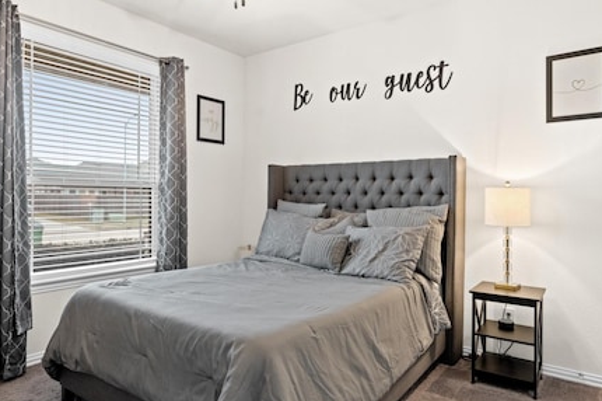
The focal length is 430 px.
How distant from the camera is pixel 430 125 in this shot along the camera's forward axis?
3.53m

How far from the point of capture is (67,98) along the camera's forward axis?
3.44 meters

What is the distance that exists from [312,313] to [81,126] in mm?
2647

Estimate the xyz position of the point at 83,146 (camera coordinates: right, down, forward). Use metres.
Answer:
(-1.78, -0.44, 3.54)

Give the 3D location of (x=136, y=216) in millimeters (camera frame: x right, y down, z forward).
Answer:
(-1491, 145, 3935)

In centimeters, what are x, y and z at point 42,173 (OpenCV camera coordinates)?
(-196, -21, 329)

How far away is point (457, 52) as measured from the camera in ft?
11.1

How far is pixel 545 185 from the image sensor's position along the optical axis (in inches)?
117

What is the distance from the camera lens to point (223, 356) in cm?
169

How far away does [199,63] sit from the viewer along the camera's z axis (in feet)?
14.2

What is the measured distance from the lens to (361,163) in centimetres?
382

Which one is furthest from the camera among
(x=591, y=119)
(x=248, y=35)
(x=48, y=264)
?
(x=248, y=35)

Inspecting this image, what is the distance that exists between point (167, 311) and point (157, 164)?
2.24m

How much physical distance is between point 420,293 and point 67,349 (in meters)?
2.10

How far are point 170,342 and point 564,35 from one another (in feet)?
10.3

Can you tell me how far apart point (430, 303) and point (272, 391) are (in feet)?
5.29

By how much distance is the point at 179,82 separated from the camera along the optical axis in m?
3.94

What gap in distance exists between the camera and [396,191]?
140 inches

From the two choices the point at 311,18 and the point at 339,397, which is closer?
the point at 339,397

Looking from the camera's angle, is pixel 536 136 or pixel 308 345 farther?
pixel 536 136

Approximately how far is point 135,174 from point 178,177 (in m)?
0.39

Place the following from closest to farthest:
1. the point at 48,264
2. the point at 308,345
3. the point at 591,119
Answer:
the point at 308,345 < the point at 591,119 < the point at 48,264

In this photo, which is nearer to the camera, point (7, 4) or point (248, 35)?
point (7, 4)
